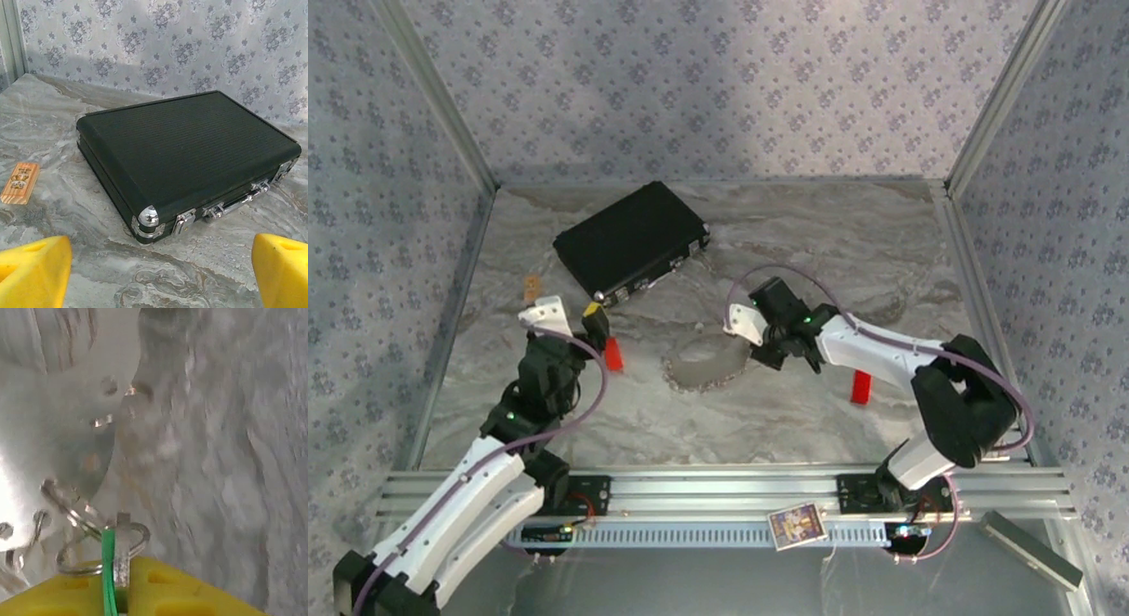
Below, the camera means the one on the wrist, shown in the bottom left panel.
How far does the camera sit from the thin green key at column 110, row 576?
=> 7.8 cm from the camera.
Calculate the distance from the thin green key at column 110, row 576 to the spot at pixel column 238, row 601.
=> Approximately 2.2 cm.
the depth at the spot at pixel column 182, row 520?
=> It's about 15.8 cm away.
